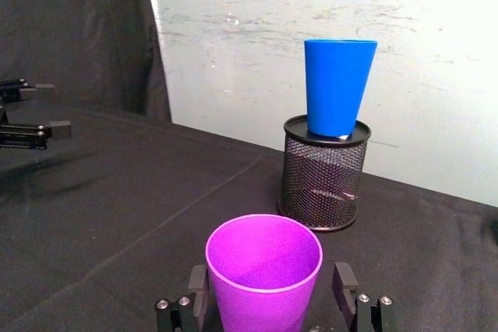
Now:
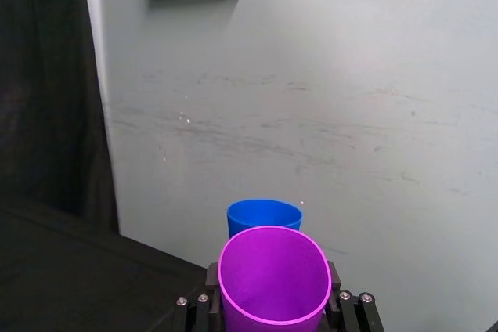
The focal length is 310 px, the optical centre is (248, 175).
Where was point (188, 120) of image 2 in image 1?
[236, 21]
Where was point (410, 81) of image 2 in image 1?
out of view
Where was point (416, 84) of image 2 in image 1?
out of view
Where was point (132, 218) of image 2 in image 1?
hidden
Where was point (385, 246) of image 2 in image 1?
[440, 135]
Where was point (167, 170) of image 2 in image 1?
[217, 77]
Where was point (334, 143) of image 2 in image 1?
[393, 28]
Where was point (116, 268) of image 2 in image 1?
[184, 145]
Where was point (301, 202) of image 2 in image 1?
hidden
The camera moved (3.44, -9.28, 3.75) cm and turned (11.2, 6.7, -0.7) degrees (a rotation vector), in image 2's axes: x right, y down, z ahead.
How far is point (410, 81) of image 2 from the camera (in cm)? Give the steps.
Same point in image 1: out of view, so can't triangulate
Estimated depth ~ 52.3 cm
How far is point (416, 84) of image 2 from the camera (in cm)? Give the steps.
Same point in image 1: out of view, so can't triangulate
Estimated depth ~ 52.0 cm
